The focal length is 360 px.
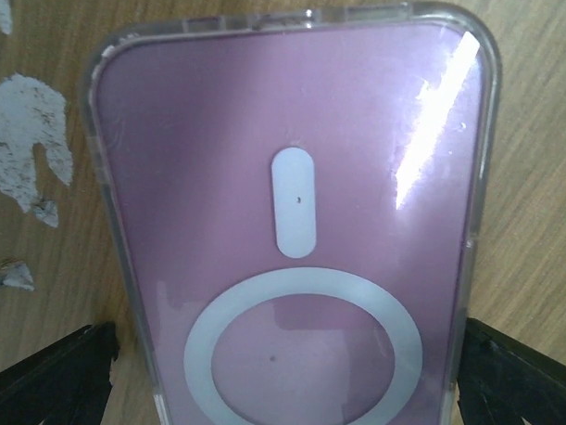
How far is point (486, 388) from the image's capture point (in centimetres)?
7.4

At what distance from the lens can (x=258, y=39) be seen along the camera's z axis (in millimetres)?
64

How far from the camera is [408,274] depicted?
0.262ft

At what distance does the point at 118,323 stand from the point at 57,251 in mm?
24

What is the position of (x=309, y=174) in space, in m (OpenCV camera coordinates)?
(0.005, -0.007, 0.072)

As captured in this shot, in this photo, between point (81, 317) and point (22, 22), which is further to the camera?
point (81, 317)

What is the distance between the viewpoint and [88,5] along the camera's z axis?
0.218 ft

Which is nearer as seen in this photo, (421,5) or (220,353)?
(421,5)

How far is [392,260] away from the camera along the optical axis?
7.9cm

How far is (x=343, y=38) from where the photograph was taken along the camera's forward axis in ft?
0.208

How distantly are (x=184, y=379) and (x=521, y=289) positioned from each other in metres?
0.088

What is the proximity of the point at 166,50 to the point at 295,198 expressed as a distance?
0.036 m

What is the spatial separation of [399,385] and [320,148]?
0.208ft

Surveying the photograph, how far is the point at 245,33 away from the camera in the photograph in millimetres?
64

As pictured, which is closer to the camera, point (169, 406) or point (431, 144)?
point (431, 144)

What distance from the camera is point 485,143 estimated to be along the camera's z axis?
72 millimetres

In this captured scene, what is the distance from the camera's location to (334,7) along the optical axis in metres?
0.066

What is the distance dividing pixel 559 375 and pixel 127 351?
9.5 centimetres

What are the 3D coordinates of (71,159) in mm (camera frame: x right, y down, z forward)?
(-45, -11, 77)

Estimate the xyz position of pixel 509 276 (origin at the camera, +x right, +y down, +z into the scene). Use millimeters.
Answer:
(56, 16, 90)
